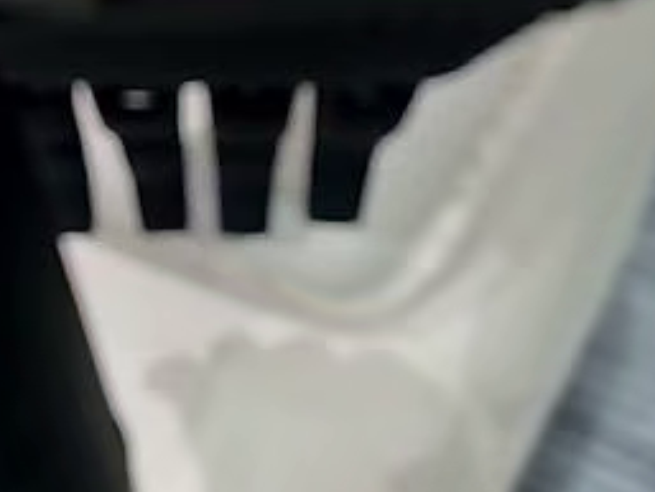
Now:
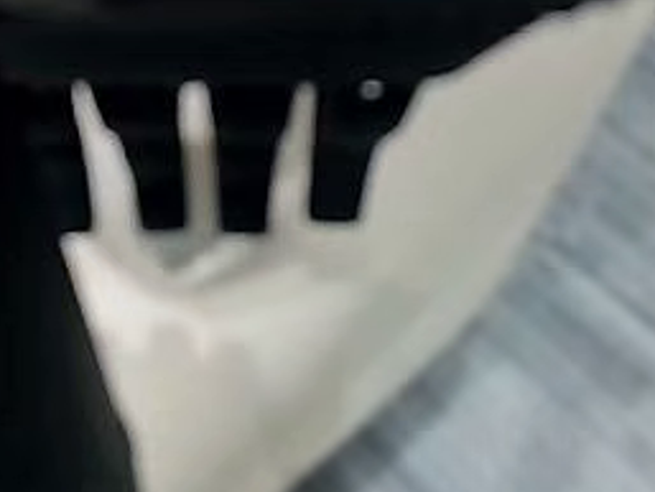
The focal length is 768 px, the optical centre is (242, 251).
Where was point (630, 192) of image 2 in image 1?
out of view
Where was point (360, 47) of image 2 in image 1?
on the gripper
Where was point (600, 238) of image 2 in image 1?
out of view
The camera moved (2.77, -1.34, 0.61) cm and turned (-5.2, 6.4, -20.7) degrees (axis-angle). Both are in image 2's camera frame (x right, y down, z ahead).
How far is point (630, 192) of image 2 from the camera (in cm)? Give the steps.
Same point in image 1: out of view, so can't triangulate
Depth ≈ 65.4 cm
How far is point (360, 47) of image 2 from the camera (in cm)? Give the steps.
Same point in image 1: it moves with the camera, so can't triangulate
Depth ≈ 7.2 cm
